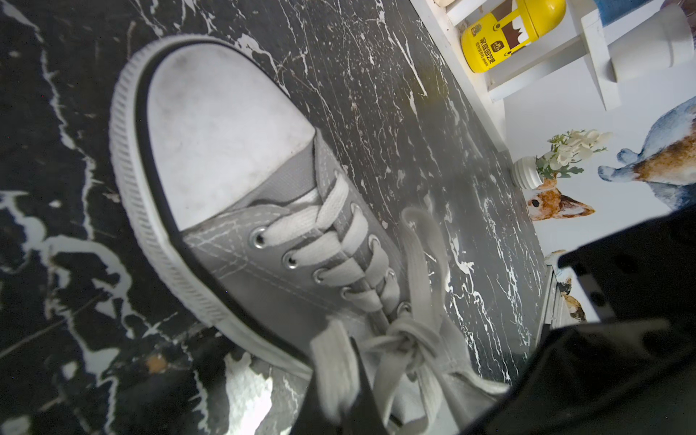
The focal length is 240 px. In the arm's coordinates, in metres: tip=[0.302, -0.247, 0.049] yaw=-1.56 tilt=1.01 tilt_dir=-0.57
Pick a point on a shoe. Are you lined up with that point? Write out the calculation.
Shoe: pixel (264, 242)
Going straight down, the gripper lands at: (312, 343)
Error right in the image ~ -0.033 m
Error up in the image ~ 0.036 m
Image right, in the arm's axes = (cos(yaw), sin(yaw)) = (cos(-1.56), sin(-1.56)) = (0.011, -1.000)
Image up, in the arm's axes = (-sin(yaw), cos(yaw)) = (1.000, 0.011)
Move = error right * image right + error up * image up = -0.033 * (0.011, -1.000) + 0.036 * (1.000, 0.011) = (0.036, 0.033) m
Goal = tip + move = (0.302, -0.247) + (0.036, 0.033) = (0.338, -0.214) m
Distance to move = sqrt(0.036**2 + 0.033**2) = 0.049 m
Lined up (within 0.02 m)? 0.049 >= 0.02, so no
